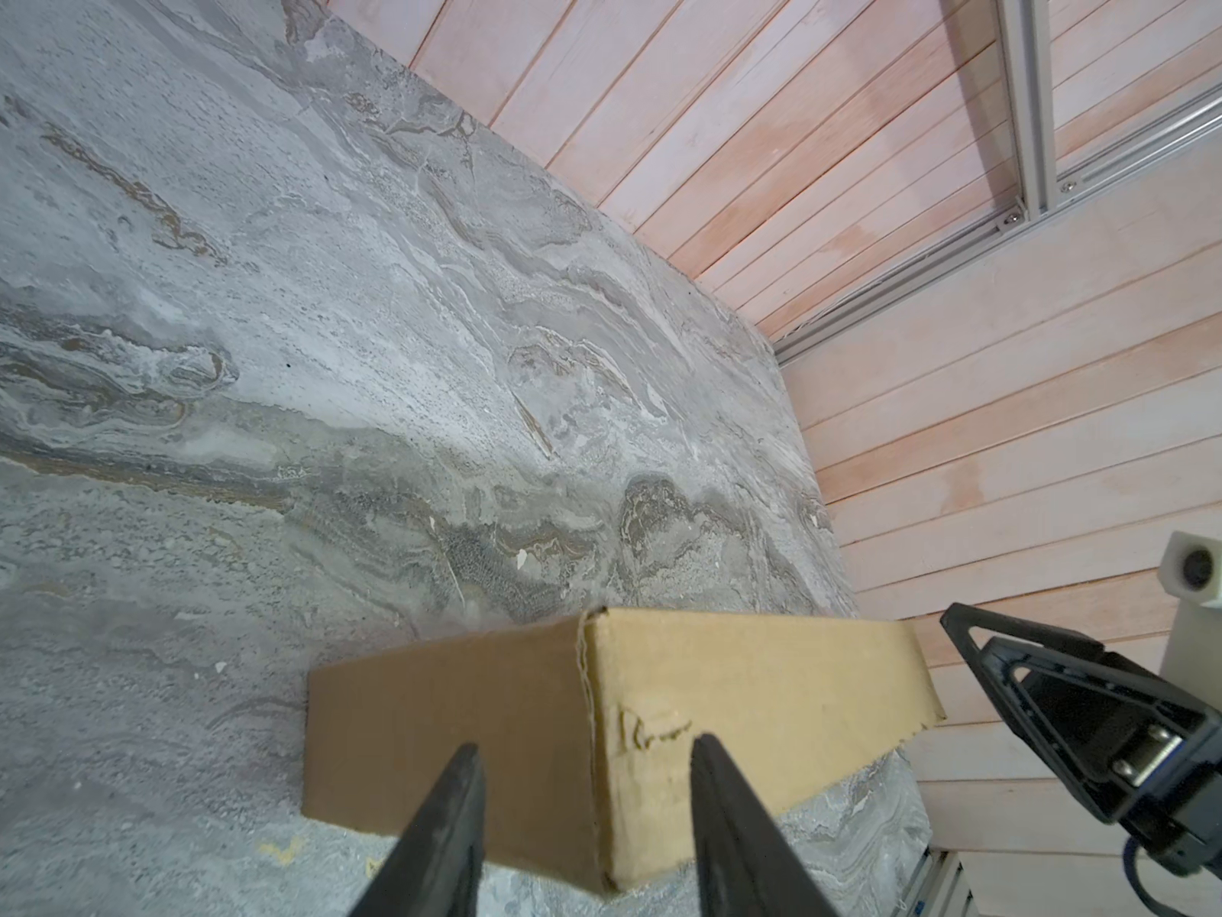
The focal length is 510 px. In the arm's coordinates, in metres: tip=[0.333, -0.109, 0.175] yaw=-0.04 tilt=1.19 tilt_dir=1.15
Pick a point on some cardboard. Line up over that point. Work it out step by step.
Cardboard: at (583, 701)
Where the gripper would land: (282, 806)
Error right in the picture ≈ 0.006 m
Error up in the picture ≈ 0.012 m
Picture right, in the arm's axes = (cos(yaw), sin(yaw)) = (cos(-0.04), sin(-0.04)) = (0.999, -0.040)
Picture up, in the arm's axes = (-sin(yaw), cos(yaw)) = (0.040, 0.999)
Move = error right * picture right + error up * picture up = 0.006 * (0.999, -0.040) + 0.012 * (0.040, 0.999) = (0.006, 0.012) m
New position = tip + move = (0.333, -0.109) + (0.006, 0.012) = (0.339, -0.097) m
Distance to move = sqrt(0.006^2 + 0.012^2) = 0.013 m
Lined up before the move (within 0.02 m)? 0.013 < 0.02, so yes
